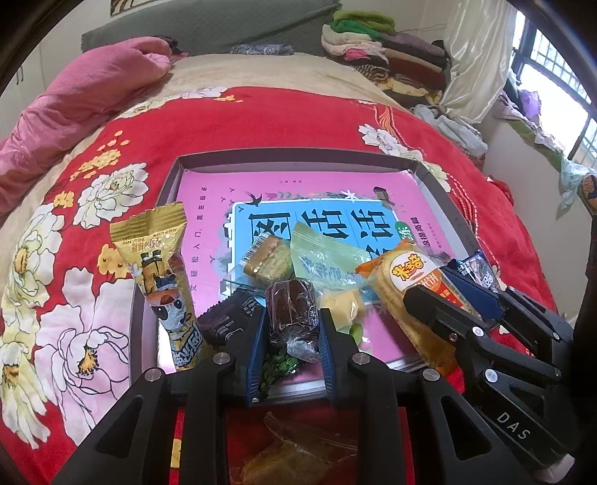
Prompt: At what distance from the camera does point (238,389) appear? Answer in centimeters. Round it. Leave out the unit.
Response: 7

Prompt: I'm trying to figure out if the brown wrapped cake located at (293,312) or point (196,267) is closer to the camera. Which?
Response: brown wrapped cake located at (293,312)

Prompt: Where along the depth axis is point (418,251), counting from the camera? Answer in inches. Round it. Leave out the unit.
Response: 6

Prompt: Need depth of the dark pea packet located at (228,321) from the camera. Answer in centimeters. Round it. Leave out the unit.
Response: 13

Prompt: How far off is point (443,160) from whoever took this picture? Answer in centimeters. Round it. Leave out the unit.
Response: 34

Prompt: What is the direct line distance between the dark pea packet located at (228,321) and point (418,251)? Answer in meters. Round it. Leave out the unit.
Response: 0.14

